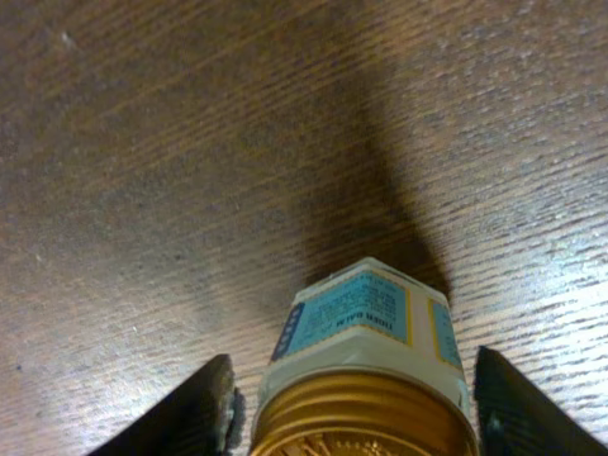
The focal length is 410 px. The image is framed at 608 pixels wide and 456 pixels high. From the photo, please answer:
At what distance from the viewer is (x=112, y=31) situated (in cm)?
9.5

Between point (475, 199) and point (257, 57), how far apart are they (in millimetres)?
59

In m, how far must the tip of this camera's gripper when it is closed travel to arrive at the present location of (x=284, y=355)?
0.02

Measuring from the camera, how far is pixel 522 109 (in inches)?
3.31

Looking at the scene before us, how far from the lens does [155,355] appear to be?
13.1 cm

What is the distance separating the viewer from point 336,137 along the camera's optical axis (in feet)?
0.31

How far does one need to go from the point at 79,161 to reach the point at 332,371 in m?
0.08

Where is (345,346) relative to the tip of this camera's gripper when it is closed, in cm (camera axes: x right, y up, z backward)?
(0.0, 1.3, 1.9)

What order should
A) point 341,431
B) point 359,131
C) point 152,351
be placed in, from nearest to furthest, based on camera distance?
1. point 341,431
2. point 359,131
3. point 152,351

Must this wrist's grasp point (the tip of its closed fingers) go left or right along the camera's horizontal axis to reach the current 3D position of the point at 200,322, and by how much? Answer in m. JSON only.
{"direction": "left", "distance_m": 0.038}

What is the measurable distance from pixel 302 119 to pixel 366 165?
18 millimetres

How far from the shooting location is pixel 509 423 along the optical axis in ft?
0.23

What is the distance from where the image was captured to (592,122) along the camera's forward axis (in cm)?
8.2

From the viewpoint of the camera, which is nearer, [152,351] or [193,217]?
[193,217]

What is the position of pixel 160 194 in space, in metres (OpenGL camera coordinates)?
(-0.037, 0.009, -0.109)

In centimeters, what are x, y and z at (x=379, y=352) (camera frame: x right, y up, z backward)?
(1.4, -2.3, -7.4)

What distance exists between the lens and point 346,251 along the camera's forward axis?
0.10m

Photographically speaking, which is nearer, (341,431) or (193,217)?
(341,431)

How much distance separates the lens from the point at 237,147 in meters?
0.10

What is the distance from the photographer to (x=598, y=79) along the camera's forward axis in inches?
3.11

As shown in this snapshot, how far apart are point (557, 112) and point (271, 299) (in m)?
0.08

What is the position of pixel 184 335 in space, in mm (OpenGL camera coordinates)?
(-35, -32, -125)

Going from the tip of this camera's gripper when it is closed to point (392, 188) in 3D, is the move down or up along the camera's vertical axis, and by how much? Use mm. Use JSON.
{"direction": "up", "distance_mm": 44}

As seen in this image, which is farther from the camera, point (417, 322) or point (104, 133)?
point (104, 133)

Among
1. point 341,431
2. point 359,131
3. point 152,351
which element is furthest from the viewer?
point 152,351

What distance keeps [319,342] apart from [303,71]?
0.06m

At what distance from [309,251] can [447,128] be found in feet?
0.15
